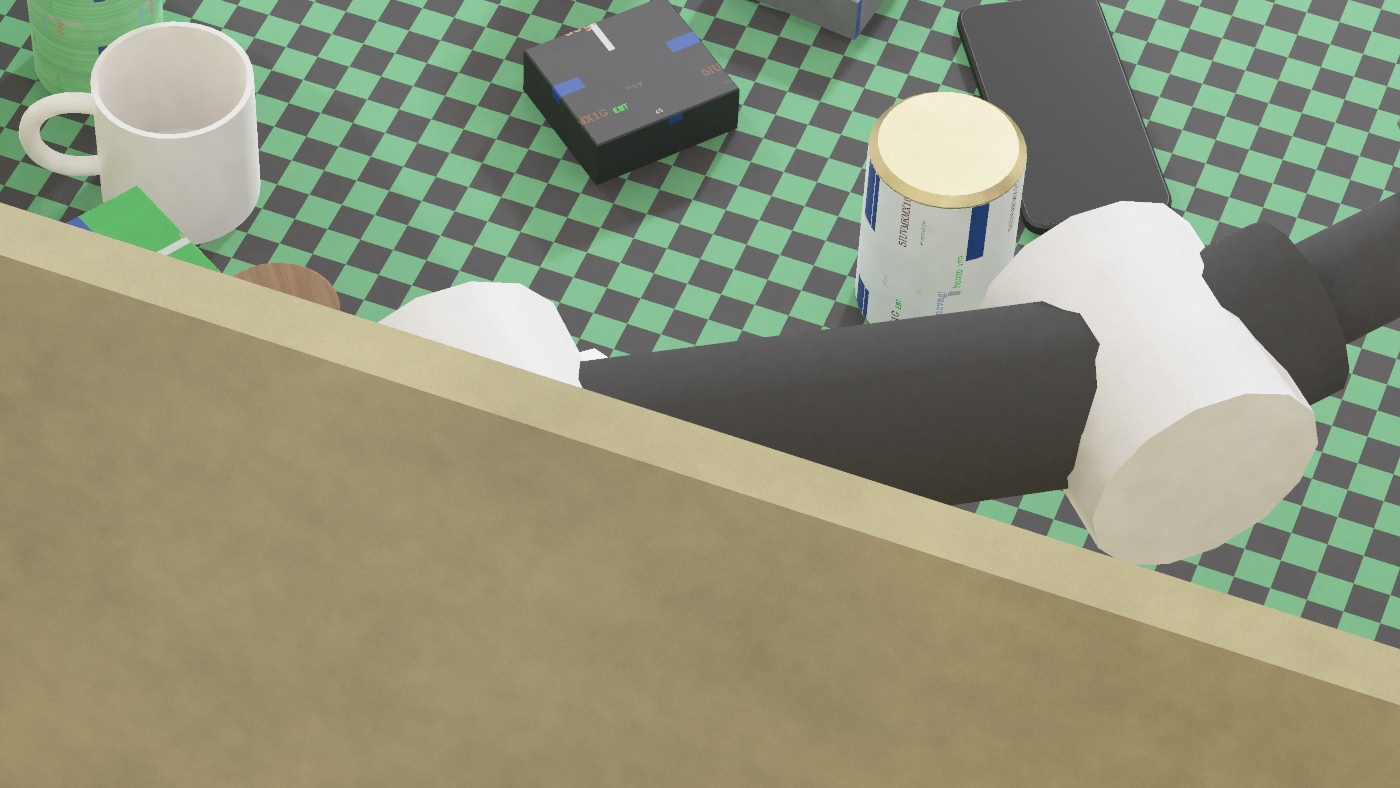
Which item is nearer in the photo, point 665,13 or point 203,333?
point 203,333

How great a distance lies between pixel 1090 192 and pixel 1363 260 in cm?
46.5

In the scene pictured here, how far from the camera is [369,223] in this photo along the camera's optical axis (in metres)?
2.144

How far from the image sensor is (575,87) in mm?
2167

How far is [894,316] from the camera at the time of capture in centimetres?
208.8

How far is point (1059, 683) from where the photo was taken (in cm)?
134.4

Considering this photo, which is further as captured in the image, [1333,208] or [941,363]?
[1333,208]

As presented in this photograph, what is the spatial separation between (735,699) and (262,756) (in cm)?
21.4

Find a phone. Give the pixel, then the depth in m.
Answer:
(1063, 106), 2.200 m

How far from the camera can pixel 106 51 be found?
6.913 ft

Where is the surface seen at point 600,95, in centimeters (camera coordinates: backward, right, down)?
(-216.4, -4.9, -14.7)

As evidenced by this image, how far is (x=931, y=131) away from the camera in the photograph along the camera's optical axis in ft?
6.711

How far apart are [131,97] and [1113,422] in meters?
0.676

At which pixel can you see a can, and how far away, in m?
(937, 206), 2.021 m

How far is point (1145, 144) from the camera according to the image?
2.185 metres

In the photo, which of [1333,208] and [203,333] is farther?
[1333,208]

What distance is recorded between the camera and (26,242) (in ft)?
4.556

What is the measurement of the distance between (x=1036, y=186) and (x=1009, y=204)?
0.128 metres

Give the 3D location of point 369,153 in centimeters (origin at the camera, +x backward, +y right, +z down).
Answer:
(-217.4, -16.4, -11.9)
